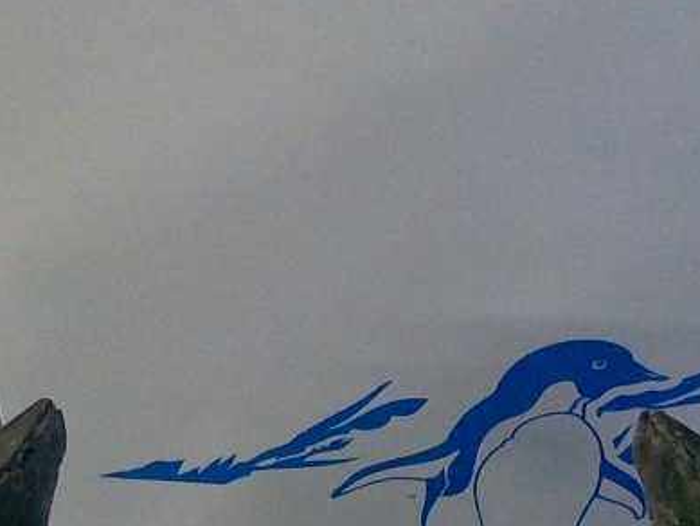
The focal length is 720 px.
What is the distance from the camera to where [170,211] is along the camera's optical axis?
0.194 meters

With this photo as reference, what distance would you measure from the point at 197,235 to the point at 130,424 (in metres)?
0.076

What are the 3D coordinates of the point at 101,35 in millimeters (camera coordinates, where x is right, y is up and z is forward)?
(-60, 55, 171)

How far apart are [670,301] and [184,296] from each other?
13.8 centimetres

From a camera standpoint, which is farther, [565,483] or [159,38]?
[565,483]

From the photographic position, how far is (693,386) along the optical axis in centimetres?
22.3

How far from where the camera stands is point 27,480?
0.084m

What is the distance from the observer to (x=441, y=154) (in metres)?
0.187

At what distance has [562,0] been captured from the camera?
0.171m

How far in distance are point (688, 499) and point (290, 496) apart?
174mm

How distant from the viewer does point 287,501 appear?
247mm

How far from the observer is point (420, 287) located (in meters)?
0.206

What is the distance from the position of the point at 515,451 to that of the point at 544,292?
59 mm

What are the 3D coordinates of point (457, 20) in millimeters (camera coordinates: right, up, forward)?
(25, 56, 172)

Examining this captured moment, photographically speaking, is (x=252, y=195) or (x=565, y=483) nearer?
(x=252, y=195)

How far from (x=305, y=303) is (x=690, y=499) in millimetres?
129

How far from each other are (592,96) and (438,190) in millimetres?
43

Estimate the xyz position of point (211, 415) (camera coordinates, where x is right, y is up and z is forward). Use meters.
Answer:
(-0.045, -0.049, 0.228)

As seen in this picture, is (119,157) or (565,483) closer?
(119,157)

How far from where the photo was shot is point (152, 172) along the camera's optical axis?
0.189 m

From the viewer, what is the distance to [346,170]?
18.9cm
